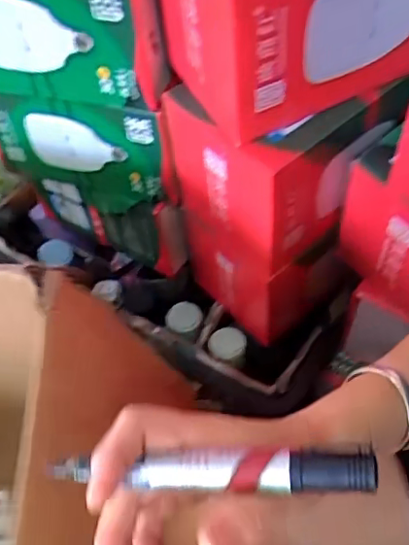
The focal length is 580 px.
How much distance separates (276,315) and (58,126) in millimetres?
272

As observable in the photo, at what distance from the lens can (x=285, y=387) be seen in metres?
0.608

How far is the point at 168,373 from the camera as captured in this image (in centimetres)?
54.3

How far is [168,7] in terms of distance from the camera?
0.456 metres

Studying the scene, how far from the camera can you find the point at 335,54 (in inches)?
16.90

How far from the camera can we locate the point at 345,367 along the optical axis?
0.661 metres

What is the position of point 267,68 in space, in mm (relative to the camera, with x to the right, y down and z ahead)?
(43, -135, 409)

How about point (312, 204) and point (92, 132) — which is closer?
point (312, 204)

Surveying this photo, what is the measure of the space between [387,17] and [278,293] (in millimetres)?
243

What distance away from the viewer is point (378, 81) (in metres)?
0.464

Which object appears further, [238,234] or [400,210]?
[238,234]

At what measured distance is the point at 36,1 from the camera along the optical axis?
469 millimetres

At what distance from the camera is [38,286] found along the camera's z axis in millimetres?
416

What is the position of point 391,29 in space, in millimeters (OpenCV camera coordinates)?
(136, -174, 440)

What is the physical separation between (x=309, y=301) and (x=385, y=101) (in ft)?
0.757

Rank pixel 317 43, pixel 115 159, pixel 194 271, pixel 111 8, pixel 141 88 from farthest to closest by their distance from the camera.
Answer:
1. pixel 194 271
2. pixel 115 159
3. pixel 141 88
4. pixel 111 8
5. pixel 317 43

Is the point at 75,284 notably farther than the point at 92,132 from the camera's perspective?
No

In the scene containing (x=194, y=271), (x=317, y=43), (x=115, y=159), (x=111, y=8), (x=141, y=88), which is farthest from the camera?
(x=194, y=271)

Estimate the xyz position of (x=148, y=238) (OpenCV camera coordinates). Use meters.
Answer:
(-0.059, -0.034, 0.630)

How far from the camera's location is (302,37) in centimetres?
40.3

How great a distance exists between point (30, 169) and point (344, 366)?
404 mm

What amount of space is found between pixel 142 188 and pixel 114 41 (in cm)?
14.5

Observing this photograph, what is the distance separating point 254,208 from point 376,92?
0.130 metres
